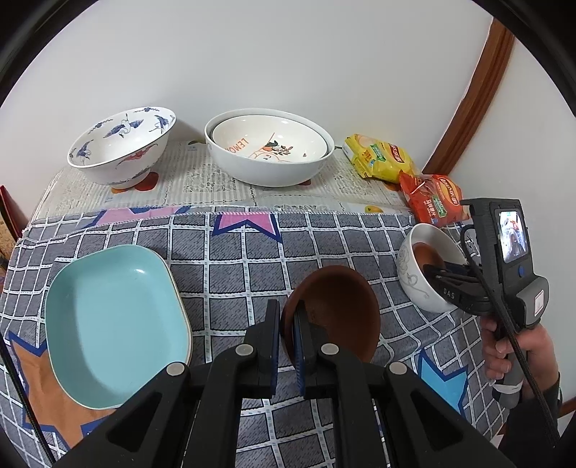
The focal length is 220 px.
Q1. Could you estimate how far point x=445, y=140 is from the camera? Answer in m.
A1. About 0.455 m

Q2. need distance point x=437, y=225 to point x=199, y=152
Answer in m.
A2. About 0.431 m

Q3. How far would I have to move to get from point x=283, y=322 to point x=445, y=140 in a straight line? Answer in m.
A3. About 0.683 m

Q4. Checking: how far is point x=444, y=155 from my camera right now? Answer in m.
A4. About 0.480 m

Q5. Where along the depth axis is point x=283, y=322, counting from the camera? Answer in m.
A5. About 0.108 m

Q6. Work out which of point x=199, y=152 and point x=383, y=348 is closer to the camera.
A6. Point x=383, y=348

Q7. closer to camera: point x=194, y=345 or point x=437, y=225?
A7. Point x=194, y=345

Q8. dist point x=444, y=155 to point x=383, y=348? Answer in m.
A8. About 0.600 m

